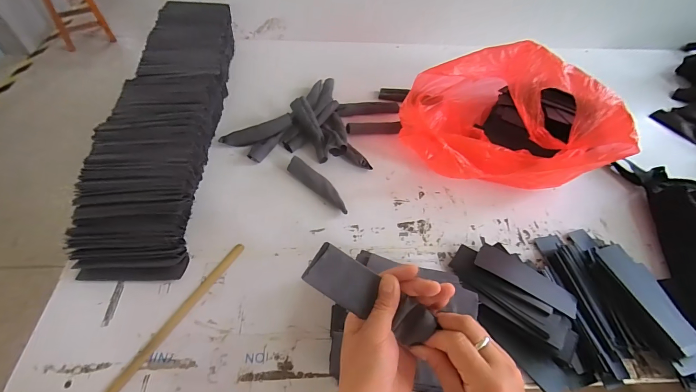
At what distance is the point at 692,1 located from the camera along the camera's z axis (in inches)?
36.77

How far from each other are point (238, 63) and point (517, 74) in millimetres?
651

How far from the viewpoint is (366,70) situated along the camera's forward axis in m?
0.848

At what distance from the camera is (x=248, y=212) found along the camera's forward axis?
1.865ft

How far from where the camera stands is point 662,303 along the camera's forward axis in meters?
0.478

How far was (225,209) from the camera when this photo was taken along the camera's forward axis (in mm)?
573

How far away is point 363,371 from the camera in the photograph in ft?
0.916

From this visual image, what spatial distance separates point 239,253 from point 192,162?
16.5 cm

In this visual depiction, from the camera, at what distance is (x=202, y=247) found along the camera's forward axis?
53.1 centimetres

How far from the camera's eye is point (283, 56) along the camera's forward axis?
890mm

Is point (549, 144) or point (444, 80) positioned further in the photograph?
point (444, 80)

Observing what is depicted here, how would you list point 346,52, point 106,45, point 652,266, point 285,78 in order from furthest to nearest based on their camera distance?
point 106,45 > point 346,52 > point 285,78 > point 652,266

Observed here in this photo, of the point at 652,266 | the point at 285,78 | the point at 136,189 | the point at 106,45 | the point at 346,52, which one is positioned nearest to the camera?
the point at 136,189

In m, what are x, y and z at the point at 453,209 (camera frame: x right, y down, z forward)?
(0.195, 0.025, 0.608)

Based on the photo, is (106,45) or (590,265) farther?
(106,45)

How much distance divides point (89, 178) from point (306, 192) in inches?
12.92

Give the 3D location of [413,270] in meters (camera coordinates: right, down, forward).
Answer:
(0.063, 0.073, 0.318)

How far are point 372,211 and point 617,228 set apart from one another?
451 mm

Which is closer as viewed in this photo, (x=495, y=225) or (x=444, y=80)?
(x=495, y=225)

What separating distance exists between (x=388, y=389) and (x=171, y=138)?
484mm

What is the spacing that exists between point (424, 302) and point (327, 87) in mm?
584

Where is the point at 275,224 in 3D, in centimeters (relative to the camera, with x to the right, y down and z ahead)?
(-12.4, 4.8, 55.8)

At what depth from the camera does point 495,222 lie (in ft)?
1.955
